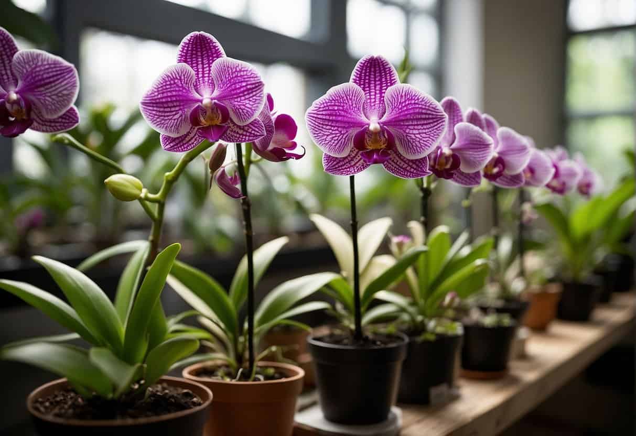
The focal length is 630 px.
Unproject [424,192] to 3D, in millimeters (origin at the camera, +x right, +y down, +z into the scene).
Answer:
(174, -41, 1030)

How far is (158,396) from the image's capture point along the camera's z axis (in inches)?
30.9

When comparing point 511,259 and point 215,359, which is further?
point 511,259

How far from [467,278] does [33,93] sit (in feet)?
2.63

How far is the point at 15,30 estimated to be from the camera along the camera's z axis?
1284mm

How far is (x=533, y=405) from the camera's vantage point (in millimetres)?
1374

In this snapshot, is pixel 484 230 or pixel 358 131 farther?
pixel 484 230

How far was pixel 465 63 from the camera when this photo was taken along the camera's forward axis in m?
4.00

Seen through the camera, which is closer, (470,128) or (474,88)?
(470,128)

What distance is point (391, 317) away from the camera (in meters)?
1.22

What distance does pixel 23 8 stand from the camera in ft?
4.32

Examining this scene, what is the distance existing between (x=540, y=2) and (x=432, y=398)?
3.71 metres

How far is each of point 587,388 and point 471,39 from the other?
225 centimetres

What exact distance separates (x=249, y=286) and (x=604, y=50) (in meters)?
4.03

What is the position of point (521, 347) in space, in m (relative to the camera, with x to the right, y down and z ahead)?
(0.49, 0.31, 1.52)

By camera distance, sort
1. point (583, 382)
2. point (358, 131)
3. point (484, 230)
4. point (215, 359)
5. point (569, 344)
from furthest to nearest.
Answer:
point (484, 230), point (583, 382), point (569, 344), point (215, 359), point (358, 131)

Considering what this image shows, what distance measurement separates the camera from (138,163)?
2160 mm

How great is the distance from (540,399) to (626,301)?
1.26 m

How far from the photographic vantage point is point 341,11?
10.1 feet

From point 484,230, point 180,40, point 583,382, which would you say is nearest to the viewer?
point 180,40

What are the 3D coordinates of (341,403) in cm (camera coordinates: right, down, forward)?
(4, 28, 96)

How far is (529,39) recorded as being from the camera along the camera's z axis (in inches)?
162

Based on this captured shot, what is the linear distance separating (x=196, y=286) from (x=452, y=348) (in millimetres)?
491
